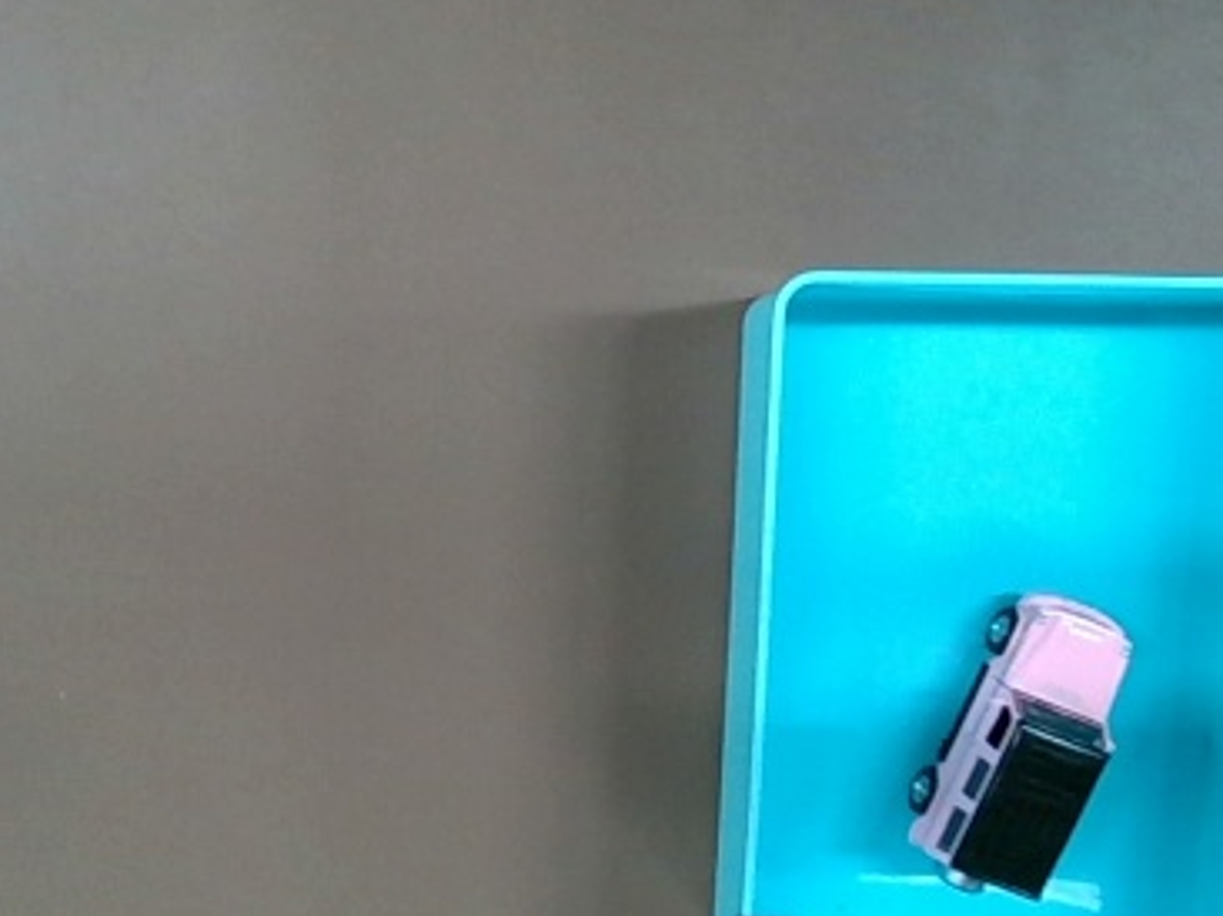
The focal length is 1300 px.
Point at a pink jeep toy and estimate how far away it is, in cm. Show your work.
Position in the image: (1000, 804)
Endpoints: (955, 884), (1090, 608)
Span in the image = sqrt((1090 - 955)^2 + (884 - 608)^2) = 307 px
Physical span ≈ 12.4 cm
Distance from the camera = focal length * physical span / span in the image = 1300 * 12.4 / 307 = 52.5 cm
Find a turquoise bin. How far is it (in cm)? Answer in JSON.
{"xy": [1194, 456], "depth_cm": 53.8}
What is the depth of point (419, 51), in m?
0.528
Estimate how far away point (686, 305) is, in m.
0.539
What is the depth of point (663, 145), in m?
0.531
